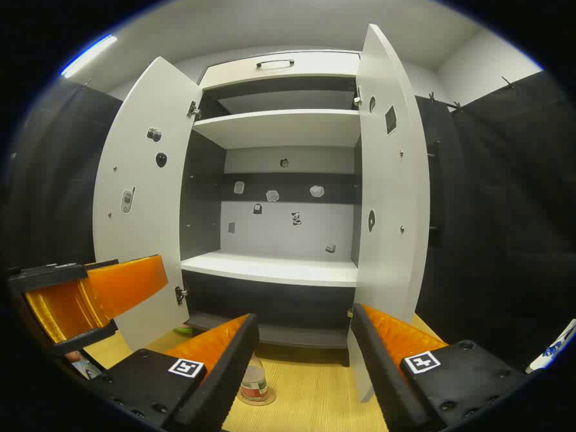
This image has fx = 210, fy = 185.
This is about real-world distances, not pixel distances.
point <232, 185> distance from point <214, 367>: 81.9 cm.
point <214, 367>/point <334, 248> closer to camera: Point <214, 367>.
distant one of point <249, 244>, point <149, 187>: Point <249, 244>.
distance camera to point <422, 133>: 18.7 cm.
